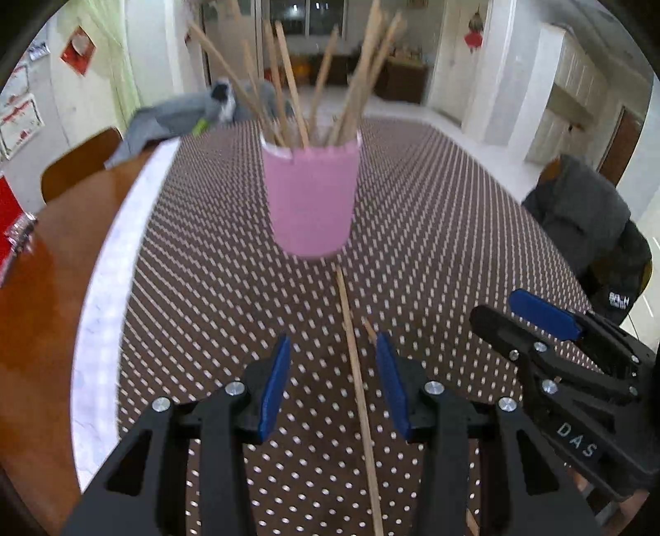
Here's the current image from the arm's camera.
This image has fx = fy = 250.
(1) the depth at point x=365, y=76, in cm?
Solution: 14.8 centimetres.
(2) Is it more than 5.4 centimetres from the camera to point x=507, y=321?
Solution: Yes.
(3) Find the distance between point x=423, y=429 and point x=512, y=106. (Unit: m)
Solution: 3.426 metres.
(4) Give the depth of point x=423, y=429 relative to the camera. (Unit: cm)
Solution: 6.2 centimetres.
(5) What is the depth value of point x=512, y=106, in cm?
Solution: 189.2 centimetres.
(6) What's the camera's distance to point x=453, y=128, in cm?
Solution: 245.5 centimetres.
